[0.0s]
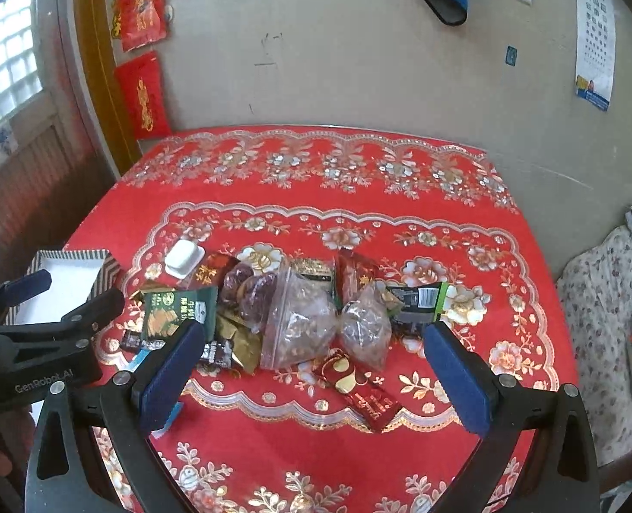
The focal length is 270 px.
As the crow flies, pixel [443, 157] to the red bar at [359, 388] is 483 millimetres.
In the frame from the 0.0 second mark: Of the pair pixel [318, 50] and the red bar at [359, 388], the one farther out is pixel [318, 50].
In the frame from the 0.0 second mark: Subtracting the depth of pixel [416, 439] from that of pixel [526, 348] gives 41 millimetres.
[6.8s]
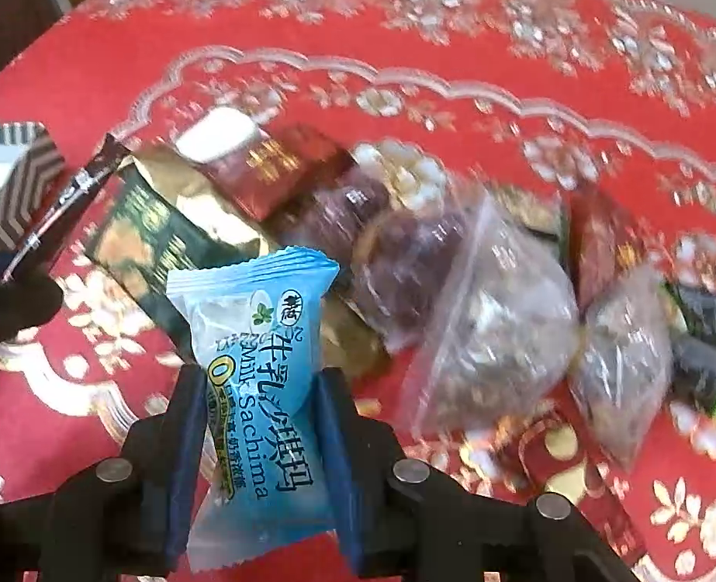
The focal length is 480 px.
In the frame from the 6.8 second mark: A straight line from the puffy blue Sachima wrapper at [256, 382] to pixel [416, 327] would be 88 millimetres long.
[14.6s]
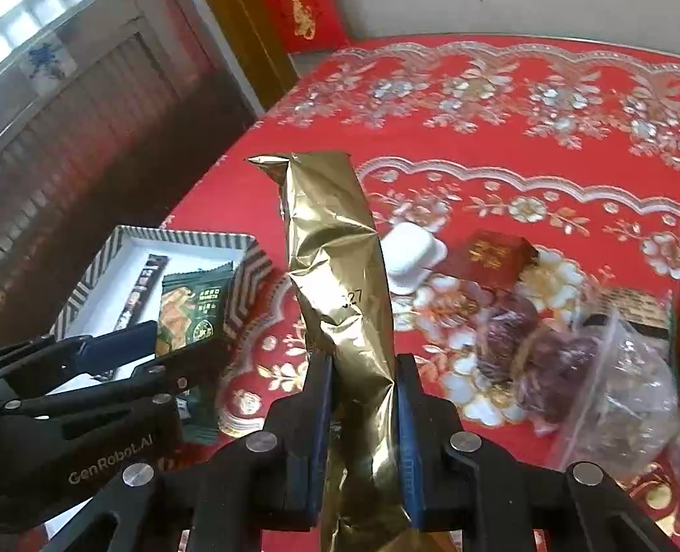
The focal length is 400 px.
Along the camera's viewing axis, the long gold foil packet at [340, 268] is 130 millimetres out.
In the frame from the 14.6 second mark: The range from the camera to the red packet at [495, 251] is 228 millimetres.
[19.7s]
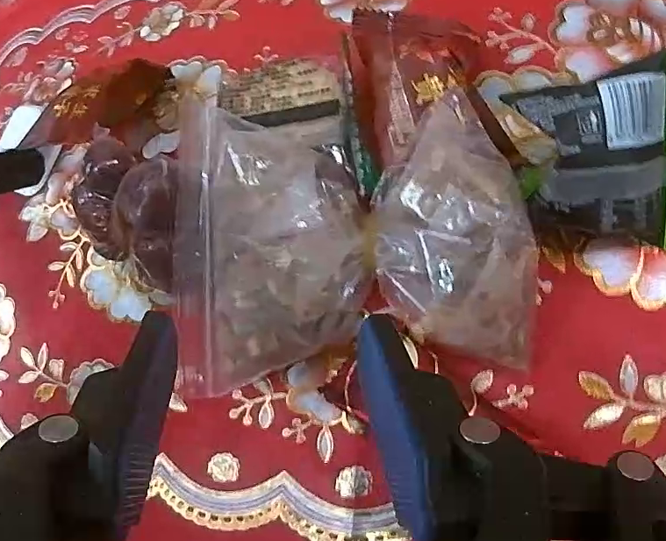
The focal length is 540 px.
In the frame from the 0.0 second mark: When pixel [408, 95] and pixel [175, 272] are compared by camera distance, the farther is pixel [408, 95].
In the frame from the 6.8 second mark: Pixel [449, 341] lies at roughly 178 millimetres from the camera.
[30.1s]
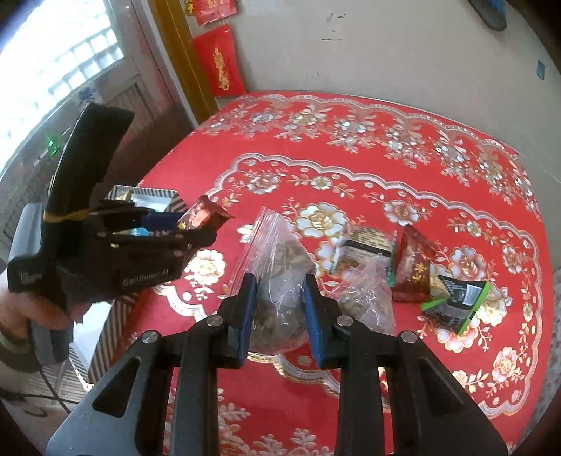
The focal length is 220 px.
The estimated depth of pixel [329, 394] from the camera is 152 millimetres.
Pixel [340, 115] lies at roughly 401 millimetres from the camera.
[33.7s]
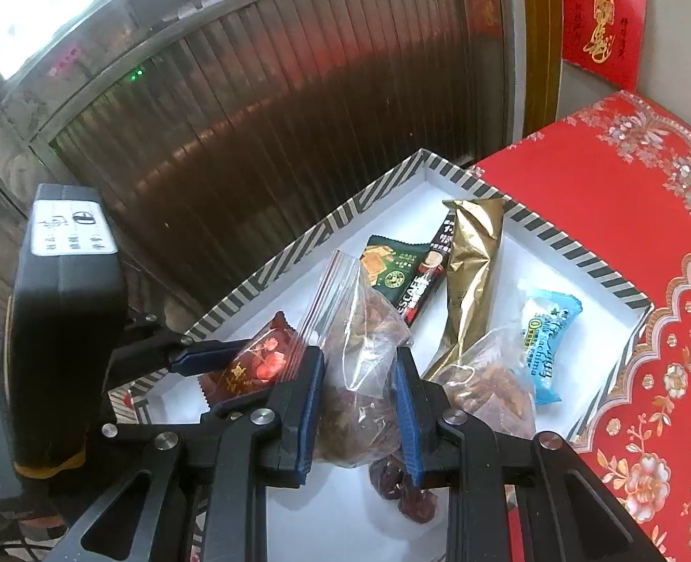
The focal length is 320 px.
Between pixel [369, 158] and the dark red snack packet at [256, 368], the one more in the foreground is the dark red snack packet at [256, 368].
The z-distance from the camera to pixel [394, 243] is 245 millimetres.
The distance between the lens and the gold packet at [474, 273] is 182 millimetres.
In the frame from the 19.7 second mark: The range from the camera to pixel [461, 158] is 147 millimetres.
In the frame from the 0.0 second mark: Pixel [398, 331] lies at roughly 251 millimetres from the camera.
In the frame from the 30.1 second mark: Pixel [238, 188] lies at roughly 323 millimetres from the camera.
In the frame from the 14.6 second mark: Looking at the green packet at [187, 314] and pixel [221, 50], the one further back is pixel [221, 50].
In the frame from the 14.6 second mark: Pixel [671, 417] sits 132 millimetres from the camera.
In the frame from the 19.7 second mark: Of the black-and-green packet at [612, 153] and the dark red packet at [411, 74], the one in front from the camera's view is the black-and-green packet.
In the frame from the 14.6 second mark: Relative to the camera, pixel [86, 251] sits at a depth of 569 millimetres.
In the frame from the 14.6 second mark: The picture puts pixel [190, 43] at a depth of 607 millimetres.
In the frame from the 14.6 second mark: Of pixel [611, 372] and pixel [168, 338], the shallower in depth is pixel [611, 372].
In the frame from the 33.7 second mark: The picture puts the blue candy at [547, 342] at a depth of 154 millimetres.
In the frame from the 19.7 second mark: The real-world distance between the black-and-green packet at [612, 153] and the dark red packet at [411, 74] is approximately 69 millimetres.
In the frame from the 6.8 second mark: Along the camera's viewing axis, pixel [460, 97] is 290 millimetres out.
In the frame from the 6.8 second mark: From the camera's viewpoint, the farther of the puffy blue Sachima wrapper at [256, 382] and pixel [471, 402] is pixel [471, 402].
